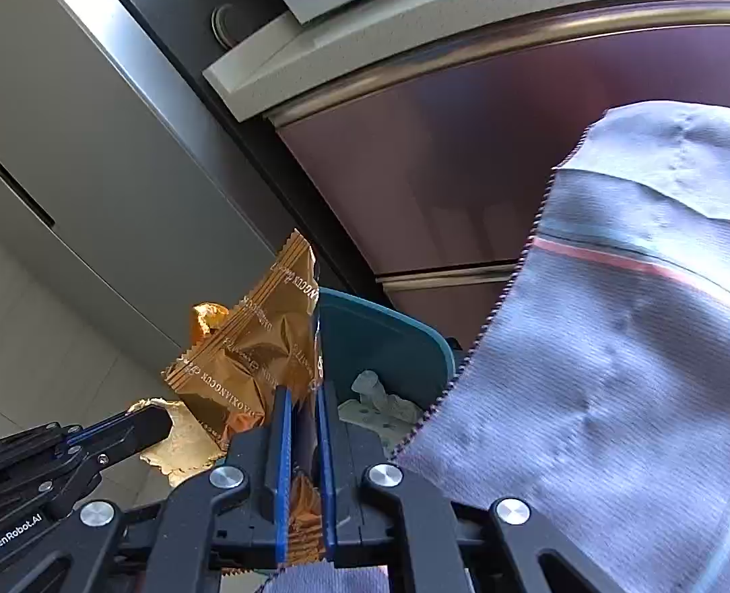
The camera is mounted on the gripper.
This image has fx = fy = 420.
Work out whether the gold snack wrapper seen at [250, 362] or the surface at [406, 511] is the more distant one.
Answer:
It would be the gold snack wrapper seen at [250, 362].
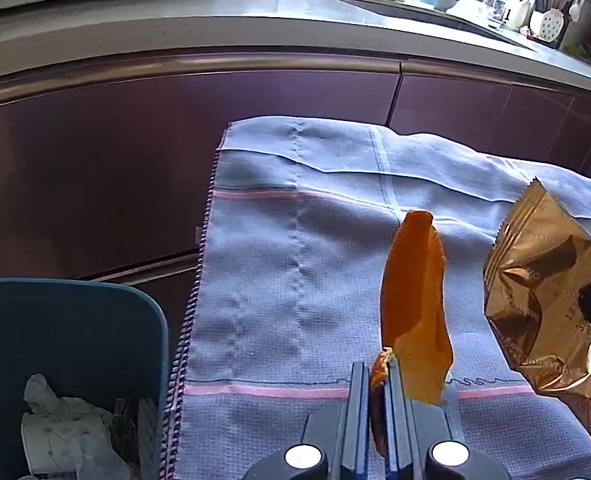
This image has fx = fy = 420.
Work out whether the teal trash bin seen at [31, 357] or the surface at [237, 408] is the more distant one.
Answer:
It would be the teal trash bin seen at [31, 357].
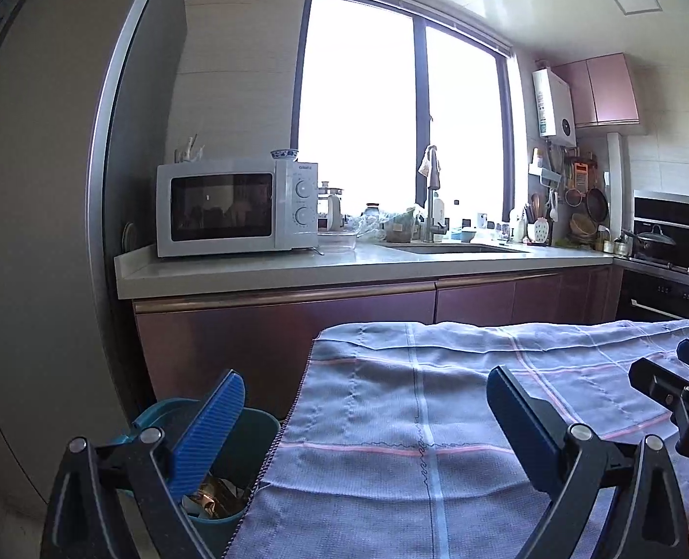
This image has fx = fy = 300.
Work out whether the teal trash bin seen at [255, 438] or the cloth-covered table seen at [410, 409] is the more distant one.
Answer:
It would be the teal trash bin.
